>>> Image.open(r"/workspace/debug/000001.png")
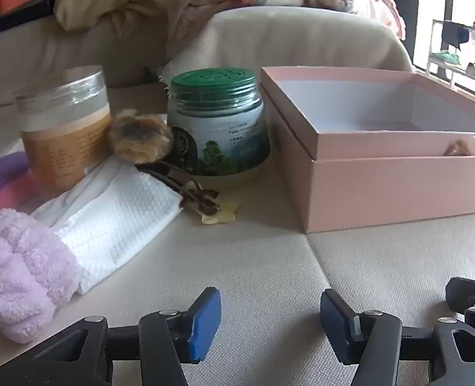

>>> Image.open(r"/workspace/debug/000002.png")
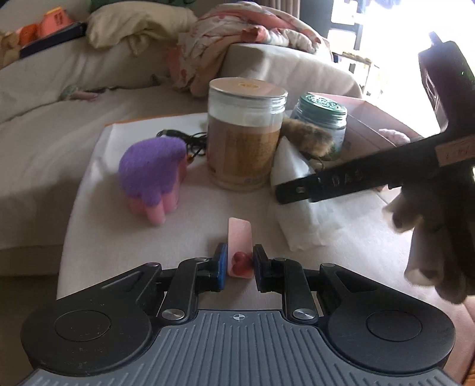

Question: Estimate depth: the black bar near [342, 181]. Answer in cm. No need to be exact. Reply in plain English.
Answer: 13 cm or so.

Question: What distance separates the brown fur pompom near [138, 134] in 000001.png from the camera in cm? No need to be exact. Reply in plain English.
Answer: The camera is 21 cm from the brown fur pompom near [138, 134] in 000001.png.

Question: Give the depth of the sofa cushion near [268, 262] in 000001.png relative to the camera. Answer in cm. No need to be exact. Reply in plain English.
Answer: Estimated at 20 cm.

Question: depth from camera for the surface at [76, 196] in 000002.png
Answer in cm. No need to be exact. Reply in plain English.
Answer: Roughly 20 cm.

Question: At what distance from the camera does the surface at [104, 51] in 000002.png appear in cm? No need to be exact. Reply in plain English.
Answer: The surface at [104, 51] in 000002.png sits about 64 cm away.

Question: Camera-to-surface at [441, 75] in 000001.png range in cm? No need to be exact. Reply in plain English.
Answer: Its depth is about 259 cm.

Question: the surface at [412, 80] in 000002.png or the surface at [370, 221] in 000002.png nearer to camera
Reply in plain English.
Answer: The closer one is the surface at [370, 221] in 000002.png.

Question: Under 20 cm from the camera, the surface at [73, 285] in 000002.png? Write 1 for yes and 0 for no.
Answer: 1

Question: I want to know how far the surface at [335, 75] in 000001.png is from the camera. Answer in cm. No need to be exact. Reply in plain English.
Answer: About 36 cm from the camera.

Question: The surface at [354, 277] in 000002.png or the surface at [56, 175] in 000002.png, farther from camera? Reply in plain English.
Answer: I'd go with the surface at [56, 175] in 000002.png.

